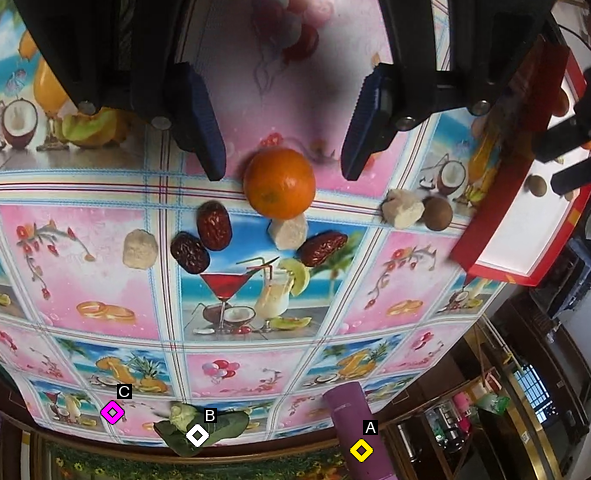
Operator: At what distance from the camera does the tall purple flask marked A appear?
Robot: About 28.1 centimeters.
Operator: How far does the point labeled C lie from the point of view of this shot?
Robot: About 27.4 centimeters.
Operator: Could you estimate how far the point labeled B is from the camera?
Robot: About 26.9 centimeters.
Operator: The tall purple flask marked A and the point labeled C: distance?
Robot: About 38.1 centimeters.
